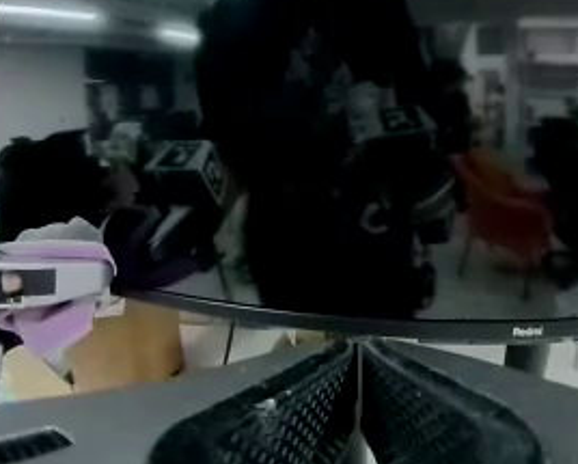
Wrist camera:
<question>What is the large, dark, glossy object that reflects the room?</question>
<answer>It is a monitor screen.</answer>
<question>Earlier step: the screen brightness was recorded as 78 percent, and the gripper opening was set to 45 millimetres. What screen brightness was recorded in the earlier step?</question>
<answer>The recorded screen brightness was 78 percent.</answer>
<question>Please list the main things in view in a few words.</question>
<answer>Monitor, gripper fingers, desk, reflected chair, purple cloth</answer>
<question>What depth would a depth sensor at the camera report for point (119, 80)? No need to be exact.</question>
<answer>Approximately 250 mm.</answer>
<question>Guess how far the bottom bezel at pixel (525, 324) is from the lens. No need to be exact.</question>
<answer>Approximately 177 mm.</answer>
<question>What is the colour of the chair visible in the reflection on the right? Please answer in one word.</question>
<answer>Red</answer>
